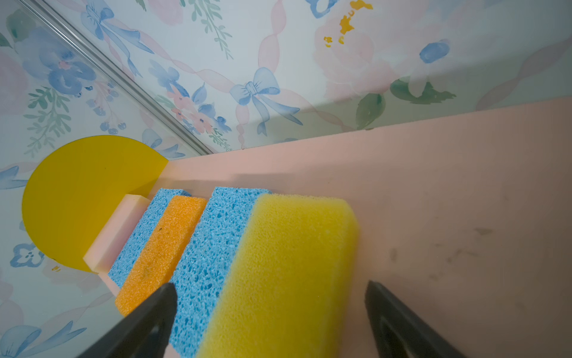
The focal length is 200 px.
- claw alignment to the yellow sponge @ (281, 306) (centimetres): 0.6 right, then 0.9 down
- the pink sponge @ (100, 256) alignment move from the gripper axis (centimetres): 21.9 left, then 11.3 down
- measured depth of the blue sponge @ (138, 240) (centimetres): 25.5
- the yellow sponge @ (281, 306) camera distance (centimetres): 9.9
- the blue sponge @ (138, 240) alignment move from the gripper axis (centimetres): 16.6 left, then 9.3 down
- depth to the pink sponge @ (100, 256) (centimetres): 26.0
